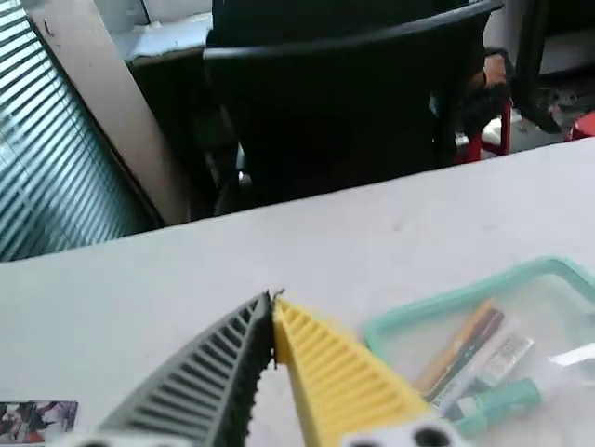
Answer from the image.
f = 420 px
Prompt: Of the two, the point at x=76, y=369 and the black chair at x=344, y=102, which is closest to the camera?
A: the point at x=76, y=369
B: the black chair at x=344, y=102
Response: A: the point at x=76, y=369

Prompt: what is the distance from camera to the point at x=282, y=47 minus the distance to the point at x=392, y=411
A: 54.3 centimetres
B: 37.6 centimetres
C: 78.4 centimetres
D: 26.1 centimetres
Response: A: 54.3 centimetres

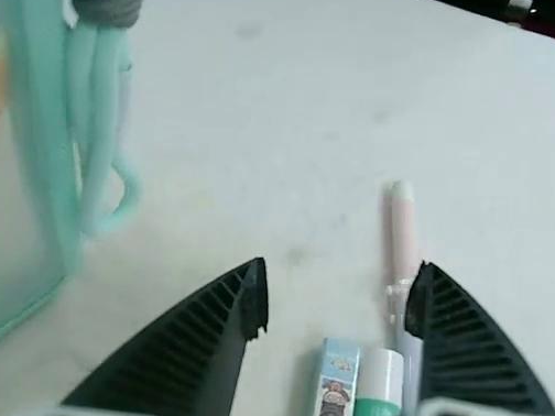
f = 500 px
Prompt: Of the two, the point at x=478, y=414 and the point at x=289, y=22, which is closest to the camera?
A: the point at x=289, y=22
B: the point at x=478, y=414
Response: B: the point at x=478, y=414

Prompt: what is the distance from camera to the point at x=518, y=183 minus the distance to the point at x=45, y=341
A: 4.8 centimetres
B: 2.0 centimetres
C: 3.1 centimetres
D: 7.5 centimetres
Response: D: 7.5 centimetres

